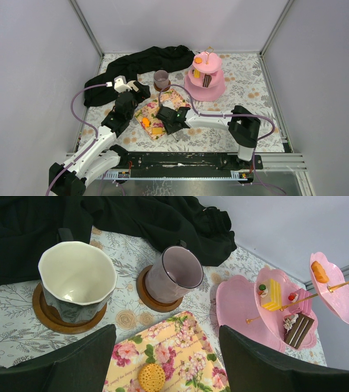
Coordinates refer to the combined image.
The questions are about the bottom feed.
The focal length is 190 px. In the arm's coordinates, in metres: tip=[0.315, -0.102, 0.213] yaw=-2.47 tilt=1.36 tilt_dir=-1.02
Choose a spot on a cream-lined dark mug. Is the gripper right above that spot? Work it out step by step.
Cream-lined dark mug: at (76, 280)
Going straight down, the gripper lands at: (108, 364)
Offset right in the picture ≈ -0.073 m
Offset up in the picture ≈ 0.114 m
Picture right, in the arm's axes = (cos(yaw), sin(yaw)) = (cos(-2.47), sin(-2.47)) = (-0.783, -0.622)
Picture up, in the arm's axes = (-sin(yaw), cos(yaw)) = (0.622, -0.783)
Move = offset right × picture right + offset up × picture up = -0.073 × (-0.783, -0.622) + 0.114 × (0.622, -0.783) = (0.128, -0.044) m
Goal = tip + move = (0.315, -0.102) + (0.128, -0.044) = (0.443, -0.146) m
Length of the move = √(0.128² + (-0.044)²) = 0.135 m
Lined up (within 0.02 m)? 0.135 ≥ 0.02, so no
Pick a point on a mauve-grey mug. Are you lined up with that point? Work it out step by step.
Mauve-grey mug: at (176, 273)
Going straight down, the gripper lands at: (108, 364)
Offset right in the picture ≈ 0.110 m
Offset up in the picture ≈ 0.190 m
Picture right, in the arm's axes = (cos(yaw), sin(yaw)) = (cos(-2.47), sin(-2.47)) = (-0.783, -0.622)
Picture up, in the arm's axes = (-sin(yaw), cos(yaw)) = (0.622, -0.783)
Move = offset right × picture right + offset up × picture up = 0.110 × (-0.783, -0.622) + 0.190 × (0.622, -0.783) = (0.032, -0.217) m
Goal = tip + move = (0.315, -0.102) + (0.032, -0.217) = (0.347, -0.319) m
Length of the move = √(0.032² + (-0.217)²) = 0.219 m
Lined up (within 0.02 m)? 0.219 ≥ 0.02, so no
